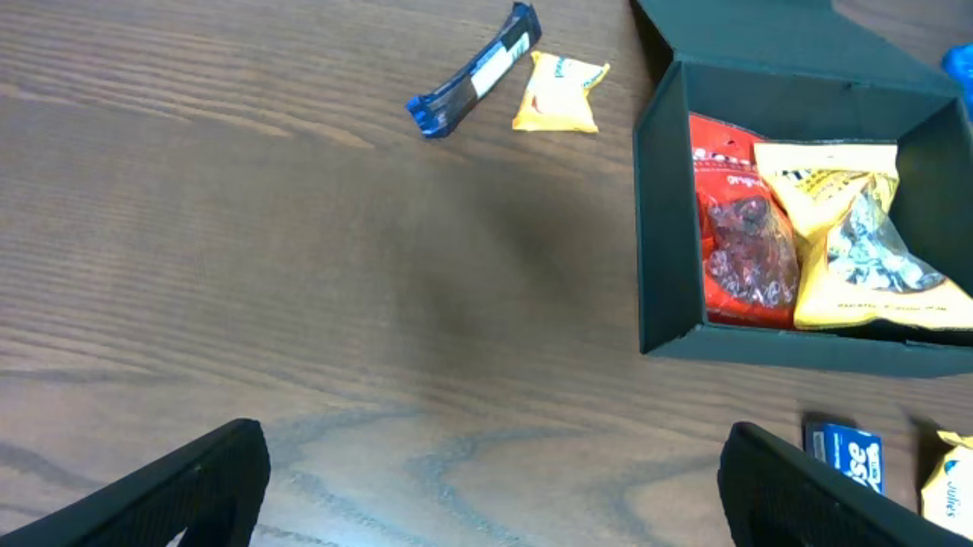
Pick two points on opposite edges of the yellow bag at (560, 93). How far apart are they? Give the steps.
Real size ≈ 5.4 cm
Edges: (554, 130), (567, 60)
Apparent size = √((567 - 554)² + (130 - 60)²) = 71 px
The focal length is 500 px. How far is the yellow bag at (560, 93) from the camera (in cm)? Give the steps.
Distance = focal length × real size / apparent size = 500 × 5.4 / 71 = 38.0 cm
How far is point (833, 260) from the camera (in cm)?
30.9
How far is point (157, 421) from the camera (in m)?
0.291
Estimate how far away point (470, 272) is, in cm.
33.9
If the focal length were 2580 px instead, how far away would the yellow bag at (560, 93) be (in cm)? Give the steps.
Distance = focal length × real size / apparent size = 2580 × 5.4 / 71 = 196.2 cm
